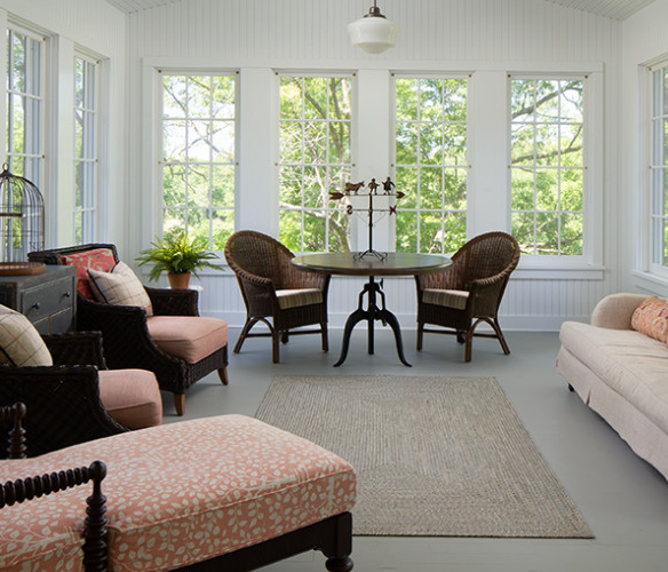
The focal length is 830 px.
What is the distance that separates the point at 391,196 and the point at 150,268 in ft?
7.55

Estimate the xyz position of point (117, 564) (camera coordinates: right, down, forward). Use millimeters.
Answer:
(-537, 691, 2135)

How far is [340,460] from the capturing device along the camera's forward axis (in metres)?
2.57

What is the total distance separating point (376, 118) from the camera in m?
7.56

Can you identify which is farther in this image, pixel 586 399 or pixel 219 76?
pixel 219 76

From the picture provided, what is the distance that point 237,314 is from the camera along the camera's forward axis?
7.72 metres

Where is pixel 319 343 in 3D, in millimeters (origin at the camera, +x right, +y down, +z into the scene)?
(-116, 486, 7099)

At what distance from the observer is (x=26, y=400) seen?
3365 millimetres

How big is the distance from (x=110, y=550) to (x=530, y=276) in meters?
6.00

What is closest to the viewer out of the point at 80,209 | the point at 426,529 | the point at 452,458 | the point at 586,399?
the point at 426,529

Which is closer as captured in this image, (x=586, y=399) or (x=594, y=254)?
(x=586, y=399)

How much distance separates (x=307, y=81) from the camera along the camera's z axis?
7700 millimetres

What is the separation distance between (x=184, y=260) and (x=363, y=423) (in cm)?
297

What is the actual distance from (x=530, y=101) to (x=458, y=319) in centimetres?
252

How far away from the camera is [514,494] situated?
3.54 m

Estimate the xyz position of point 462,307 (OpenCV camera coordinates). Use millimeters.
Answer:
(977, 159, 6276)

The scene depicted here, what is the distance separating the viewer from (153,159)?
7.67 meters

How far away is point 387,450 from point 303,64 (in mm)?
4436

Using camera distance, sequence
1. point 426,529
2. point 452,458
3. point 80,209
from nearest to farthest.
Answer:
1. point 426,529
2. point 452,458
3. point 80,209

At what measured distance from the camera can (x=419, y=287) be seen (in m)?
6.78

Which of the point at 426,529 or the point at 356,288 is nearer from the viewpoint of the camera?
the point at 426,529

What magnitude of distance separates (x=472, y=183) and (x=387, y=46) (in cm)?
204

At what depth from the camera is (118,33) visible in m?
7.34
